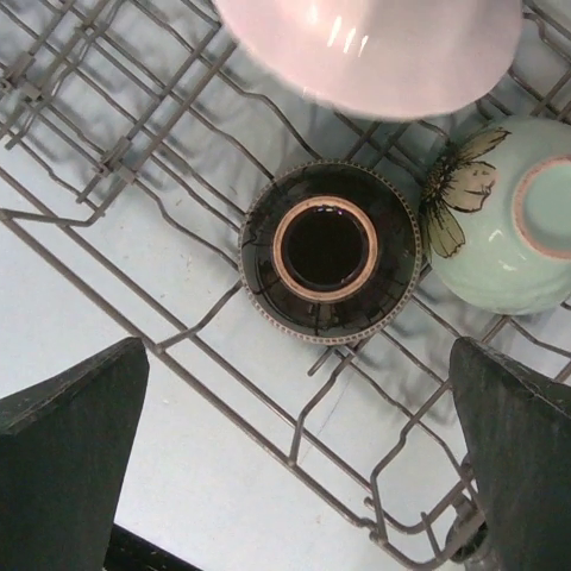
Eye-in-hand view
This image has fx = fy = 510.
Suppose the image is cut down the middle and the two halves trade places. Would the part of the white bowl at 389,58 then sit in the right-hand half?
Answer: no
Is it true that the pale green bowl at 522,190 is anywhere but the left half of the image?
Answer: yes
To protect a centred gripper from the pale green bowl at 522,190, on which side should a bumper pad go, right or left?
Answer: right
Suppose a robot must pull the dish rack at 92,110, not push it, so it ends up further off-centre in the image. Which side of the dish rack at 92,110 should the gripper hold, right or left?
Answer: left
